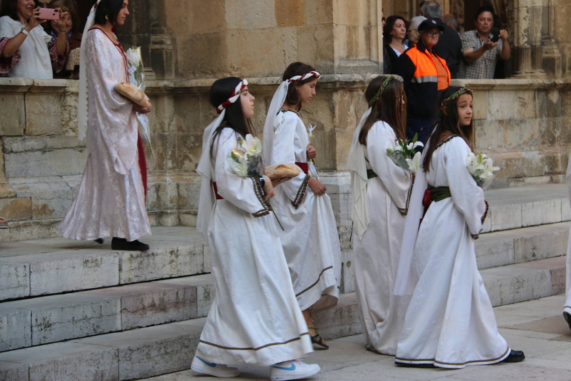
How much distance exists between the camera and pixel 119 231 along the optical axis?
10.6 m

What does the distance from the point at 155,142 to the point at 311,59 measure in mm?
2009

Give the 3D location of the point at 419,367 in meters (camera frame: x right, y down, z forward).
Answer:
(0.85, 1.11, 9.09)

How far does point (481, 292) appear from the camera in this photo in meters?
9.22

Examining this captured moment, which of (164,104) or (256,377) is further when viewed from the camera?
(164,104)

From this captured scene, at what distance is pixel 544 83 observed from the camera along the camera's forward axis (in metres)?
18.5

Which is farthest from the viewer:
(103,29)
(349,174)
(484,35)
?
(484,35)

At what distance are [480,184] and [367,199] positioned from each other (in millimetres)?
1284

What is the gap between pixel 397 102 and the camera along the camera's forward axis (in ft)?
33.1

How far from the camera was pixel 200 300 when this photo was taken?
33.7 ft

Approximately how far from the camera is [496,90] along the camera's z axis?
17791 millimetres

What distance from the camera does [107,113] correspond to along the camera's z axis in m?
10.8

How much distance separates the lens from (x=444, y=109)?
9.41m

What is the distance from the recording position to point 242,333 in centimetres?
842

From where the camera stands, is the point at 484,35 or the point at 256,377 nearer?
the point at 256,377

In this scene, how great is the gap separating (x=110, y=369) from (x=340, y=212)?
4.53 m

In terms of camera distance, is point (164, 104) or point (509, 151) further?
point (509, 151)

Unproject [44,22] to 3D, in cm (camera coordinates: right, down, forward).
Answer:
(-220, -154, 1319)

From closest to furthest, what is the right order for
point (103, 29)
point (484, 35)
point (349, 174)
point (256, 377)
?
point (256, 377) → point (103, 29) → point (349, 174) → point (484, 35)

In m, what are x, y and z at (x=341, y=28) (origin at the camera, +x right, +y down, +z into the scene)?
(0.51, -1.47, 13.09)

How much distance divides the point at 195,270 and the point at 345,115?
2.60 metres

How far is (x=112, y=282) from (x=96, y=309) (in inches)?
38.2

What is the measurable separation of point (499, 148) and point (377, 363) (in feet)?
29.0
